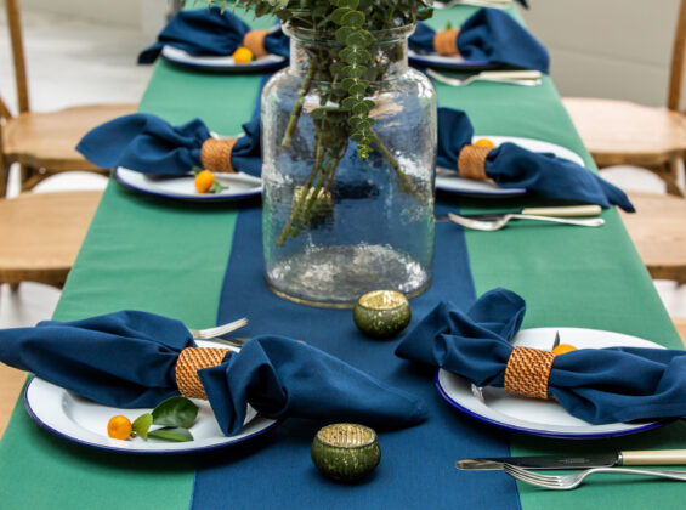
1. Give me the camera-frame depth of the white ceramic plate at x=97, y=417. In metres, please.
That's 1.56 meters.
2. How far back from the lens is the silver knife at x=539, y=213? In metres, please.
2.05 meters from the camera.
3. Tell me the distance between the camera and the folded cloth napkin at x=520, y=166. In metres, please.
2.08 meters from the camera.
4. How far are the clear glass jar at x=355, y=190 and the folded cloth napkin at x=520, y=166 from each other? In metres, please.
~0.38 meters
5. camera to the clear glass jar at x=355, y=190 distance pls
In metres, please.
Depth: 1.78 meters.
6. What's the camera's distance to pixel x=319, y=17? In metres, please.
I'd say 1.69 meters.
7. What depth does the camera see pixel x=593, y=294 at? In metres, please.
Approximately 1.83 meters.
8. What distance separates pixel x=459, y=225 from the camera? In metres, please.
About 2.05 meters.
